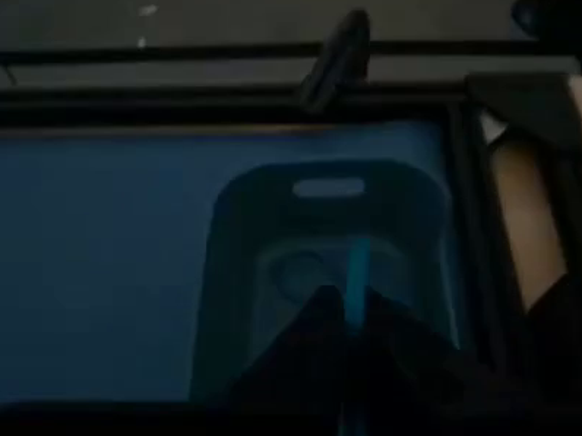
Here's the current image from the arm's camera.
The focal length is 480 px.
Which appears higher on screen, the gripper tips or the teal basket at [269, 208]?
In the picture, the teal basket at [269, 208] appears higher than the gripper tips.
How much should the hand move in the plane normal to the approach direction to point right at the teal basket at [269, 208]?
Shift 1.1 inches left and 0.8 inches down.
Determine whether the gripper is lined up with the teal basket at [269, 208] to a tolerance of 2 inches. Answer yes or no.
yes
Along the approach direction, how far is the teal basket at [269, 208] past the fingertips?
Looks like 5.2 inches.
